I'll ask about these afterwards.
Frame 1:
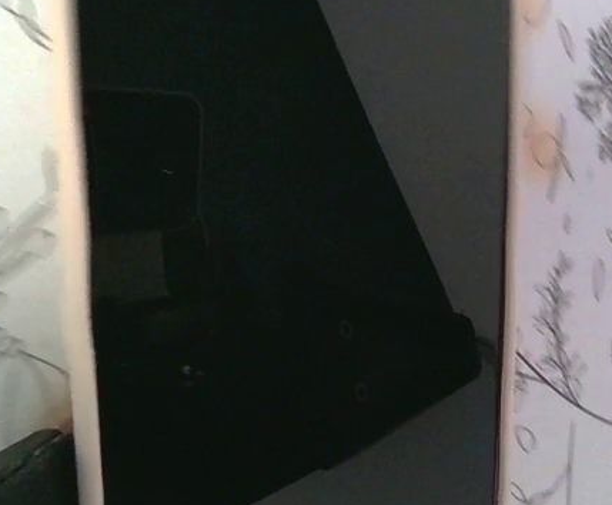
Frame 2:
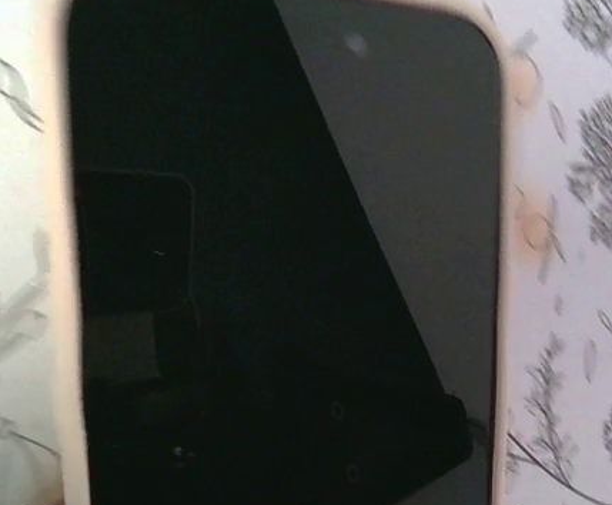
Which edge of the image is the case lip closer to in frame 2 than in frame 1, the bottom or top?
Bottom.
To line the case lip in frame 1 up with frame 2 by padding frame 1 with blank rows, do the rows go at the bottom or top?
Top.
